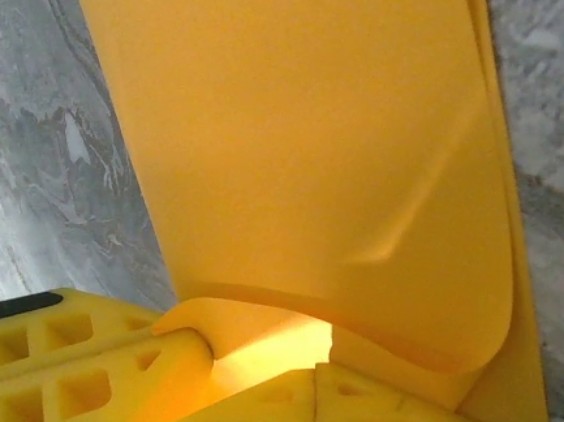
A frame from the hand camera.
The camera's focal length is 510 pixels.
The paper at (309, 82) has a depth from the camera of 7.5 centimeters.
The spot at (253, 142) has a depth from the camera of 9.0 centimeters.
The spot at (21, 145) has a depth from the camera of 24.3 centimeters.
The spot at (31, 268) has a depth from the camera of 30.8 centimeters.
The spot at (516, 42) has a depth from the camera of 5.1 centimeters.
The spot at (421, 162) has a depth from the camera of 6.4 centimeters.
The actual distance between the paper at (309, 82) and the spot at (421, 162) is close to 2.2 centimeters.
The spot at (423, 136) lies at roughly 6.2 centimeters from the camera.
